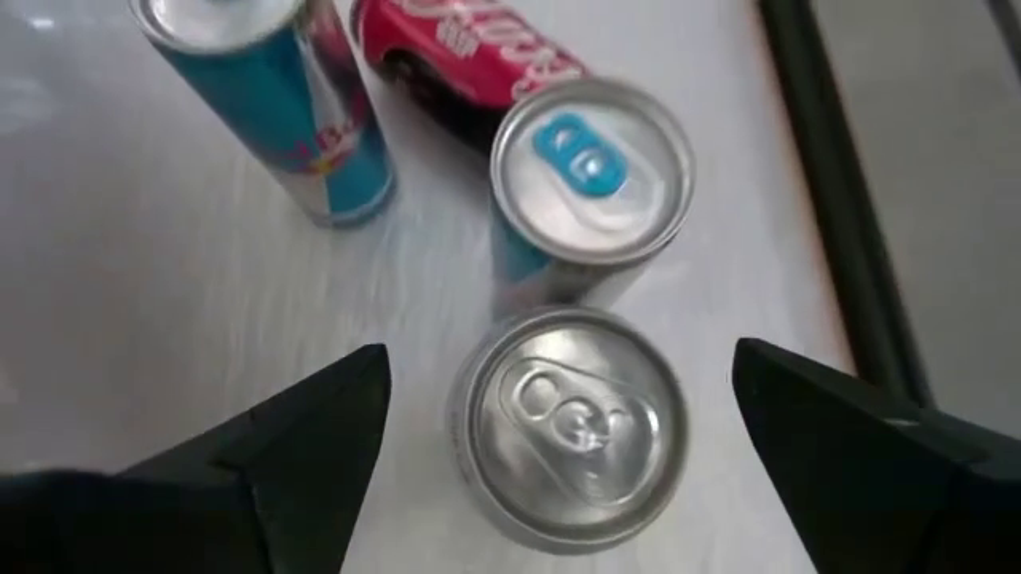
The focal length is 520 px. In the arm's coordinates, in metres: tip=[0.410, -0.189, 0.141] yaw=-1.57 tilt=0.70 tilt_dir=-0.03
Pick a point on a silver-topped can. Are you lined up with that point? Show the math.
Silver-topped can: pixel (570, 418)
Where the gripper would land if it went straight down: (548, 389)
Gap right in the picture ~ 0.005 m
Gap up in the picture ~ -0.007 m
Picture right, in the arm's axes = (cos(yaw), sin(yaw)) = (cos(-1.57), sin(-1.57)) = (0.001, -1.000)
Picture up, in the arm's axes = (-sin(yaw), cos(yaw)) = (1.000, 0.001)
Move = gap right * picture right + gap up * picture up = 0.005 * (0.001, -1.000) + (-0.007) * (1.000, 0.001) = (-0.007, -0.005) m
Target = tip + move = (0.410, -0.189) + (-0.007, -0.005) = (0.403, -0.194) m
Length of the move = sqrt((-0.007)**2 + (-0.005)**2) = 0.009 m
Lined up (within 0.02 m)? 0.009 < 0.02, so yes
